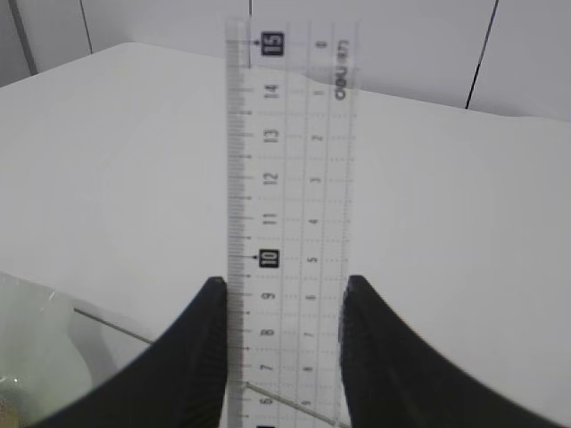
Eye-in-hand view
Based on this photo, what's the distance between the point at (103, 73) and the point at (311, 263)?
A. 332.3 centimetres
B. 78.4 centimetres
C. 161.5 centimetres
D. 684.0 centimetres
B. 78.4 centimetres
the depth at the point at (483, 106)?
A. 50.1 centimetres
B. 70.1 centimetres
B. 70.1 centimetres
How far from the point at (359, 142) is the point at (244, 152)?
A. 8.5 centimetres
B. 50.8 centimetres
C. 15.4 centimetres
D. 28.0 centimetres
B. 50.8 centimetres
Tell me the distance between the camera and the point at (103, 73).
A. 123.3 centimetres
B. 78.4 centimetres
B. 78.4 centimetres
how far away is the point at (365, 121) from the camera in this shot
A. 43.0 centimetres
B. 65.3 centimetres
B. 65.3 centimetres
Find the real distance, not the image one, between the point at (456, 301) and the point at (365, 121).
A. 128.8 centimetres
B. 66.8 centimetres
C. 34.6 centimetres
C. 34.6 centimetres
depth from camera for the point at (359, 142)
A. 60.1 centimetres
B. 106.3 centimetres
A. 60.1 centimetres
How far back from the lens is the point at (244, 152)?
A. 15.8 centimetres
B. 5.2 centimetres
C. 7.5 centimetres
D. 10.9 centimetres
D. 10.9 centimetres
